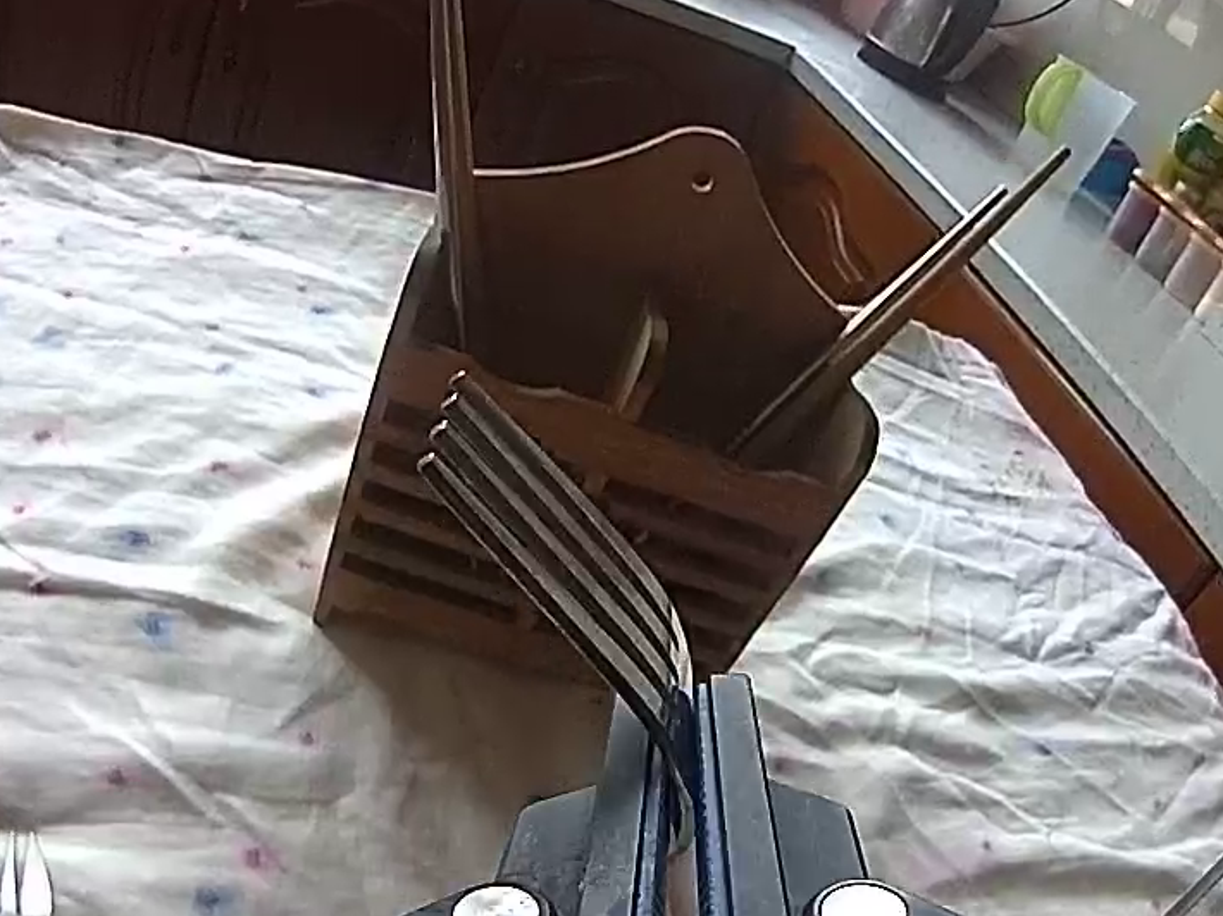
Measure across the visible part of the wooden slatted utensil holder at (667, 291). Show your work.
Actual span ≈ 14.7 cm
Edge pixels: (385, 341), (869, 467)
Apparent span = √((869 − 385)² + (467 − 341)²) = 500 px
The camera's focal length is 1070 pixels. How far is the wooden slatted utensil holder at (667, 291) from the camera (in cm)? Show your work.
Depth = focal length × actual span ÷ apparent span = 1070 × 14.7 ÷ 500 = 31.5 cm
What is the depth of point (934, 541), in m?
0.560
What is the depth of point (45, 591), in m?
0.298
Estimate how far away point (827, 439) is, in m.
0.340
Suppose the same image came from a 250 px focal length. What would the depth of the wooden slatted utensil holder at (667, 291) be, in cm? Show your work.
Depth = focal length × actual span ÷ apparent span = 250 × 14.7 ÷ 500 = 7.3 cm
